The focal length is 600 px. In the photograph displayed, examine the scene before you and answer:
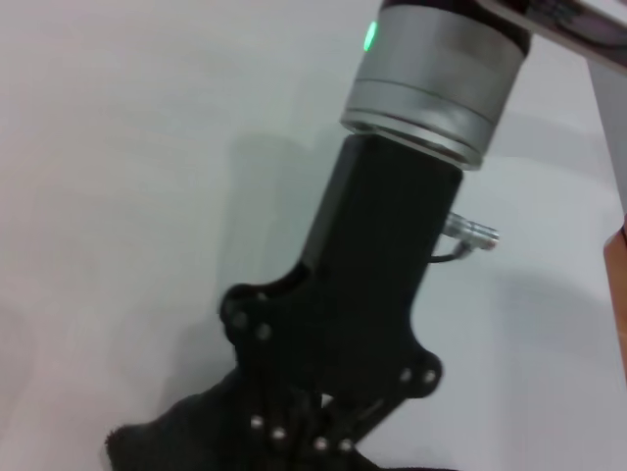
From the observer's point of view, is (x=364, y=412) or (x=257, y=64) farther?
(x=257, y=64)

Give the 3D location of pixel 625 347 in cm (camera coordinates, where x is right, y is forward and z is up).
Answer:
(20.1, 38.0, -6.9)

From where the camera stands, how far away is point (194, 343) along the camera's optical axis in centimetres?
30.7

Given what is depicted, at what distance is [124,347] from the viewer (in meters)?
0.297

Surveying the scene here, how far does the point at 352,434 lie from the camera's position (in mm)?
233

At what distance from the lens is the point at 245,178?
0.417 meters

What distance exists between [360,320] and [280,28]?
449 mm

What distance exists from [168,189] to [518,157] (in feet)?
1.008

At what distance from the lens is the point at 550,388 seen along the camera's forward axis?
340mm

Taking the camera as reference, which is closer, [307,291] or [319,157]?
[307,291]

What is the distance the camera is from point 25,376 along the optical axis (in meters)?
0.274

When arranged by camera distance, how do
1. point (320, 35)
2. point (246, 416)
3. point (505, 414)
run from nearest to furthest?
point (246, 416) < point (505, 414) < point (320, 35)

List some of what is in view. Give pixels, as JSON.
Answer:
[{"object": "rag", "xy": [185, 436]}]

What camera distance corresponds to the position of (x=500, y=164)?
50.8 centimetres

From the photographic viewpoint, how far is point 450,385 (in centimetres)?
32.5

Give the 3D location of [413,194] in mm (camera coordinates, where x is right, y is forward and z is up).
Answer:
(42, 237, 17)

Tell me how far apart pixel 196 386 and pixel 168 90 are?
271 millimetres

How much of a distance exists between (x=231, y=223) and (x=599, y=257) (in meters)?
0.270
